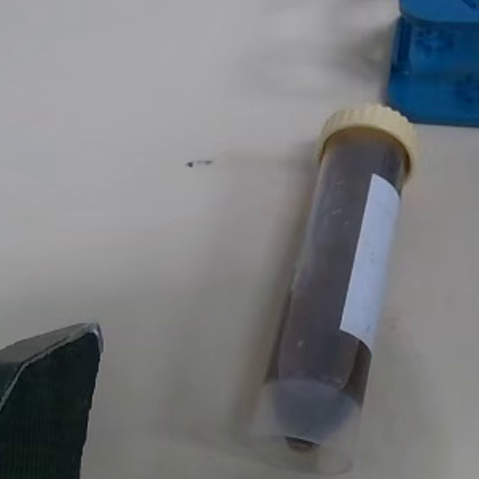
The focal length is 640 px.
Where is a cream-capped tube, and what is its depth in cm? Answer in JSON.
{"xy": [317, 371], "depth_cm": 16.1}
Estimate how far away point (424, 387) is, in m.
0.175
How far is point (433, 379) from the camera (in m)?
0.176
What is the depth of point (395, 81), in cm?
25.2
